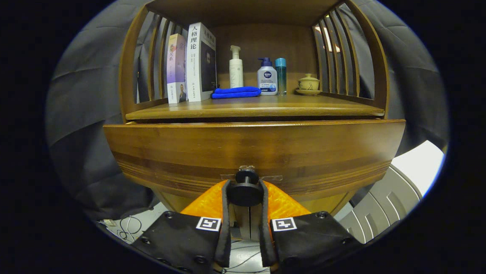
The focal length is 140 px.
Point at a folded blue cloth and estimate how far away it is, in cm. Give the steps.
Position in the image: (236, 90)
Edges: (212, 93), (261, 91)
Size in pixels = √((261 − 212)² + (93 − 91)²) = 49 px
Real size ≈ 13.4 cm
Depth = focal length × real size / size in pixels = 140 × 13.4 / 49 = 38.3 cm
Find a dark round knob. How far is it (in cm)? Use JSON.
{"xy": [246, 189], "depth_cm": 11.2}
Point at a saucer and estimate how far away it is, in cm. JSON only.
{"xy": [308, 92], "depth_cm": 40.1}
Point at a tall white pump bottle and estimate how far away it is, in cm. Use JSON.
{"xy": [235, 68], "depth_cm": 39.5}
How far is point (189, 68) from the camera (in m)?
0.300
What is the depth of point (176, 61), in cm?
29.7
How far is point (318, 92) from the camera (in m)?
0.403
